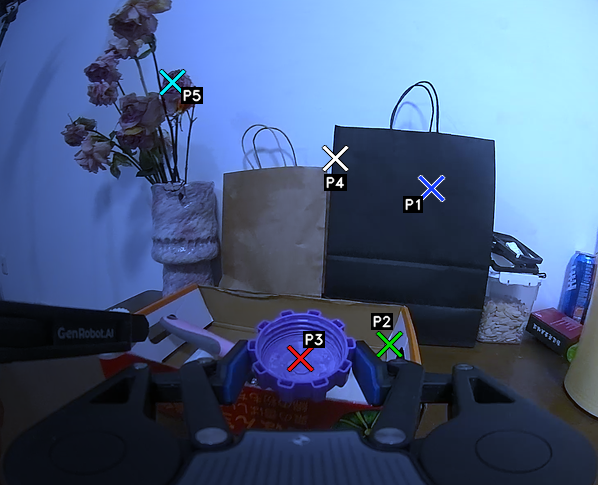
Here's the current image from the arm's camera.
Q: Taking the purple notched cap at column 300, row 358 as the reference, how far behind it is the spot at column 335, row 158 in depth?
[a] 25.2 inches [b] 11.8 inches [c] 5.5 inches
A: [b] 11.8 inches
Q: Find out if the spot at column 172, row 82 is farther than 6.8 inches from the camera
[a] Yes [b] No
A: [a] Yes
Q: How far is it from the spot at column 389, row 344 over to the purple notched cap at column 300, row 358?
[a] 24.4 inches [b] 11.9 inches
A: [b] 11.9 inches
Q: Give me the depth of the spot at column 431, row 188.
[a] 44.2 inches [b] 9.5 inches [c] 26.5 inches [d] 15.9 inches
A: [d] 15.9 inches
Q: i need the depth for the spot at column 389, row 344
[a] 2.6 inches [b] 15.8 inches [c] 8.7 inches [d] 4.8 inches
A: [b] 15.8 inches
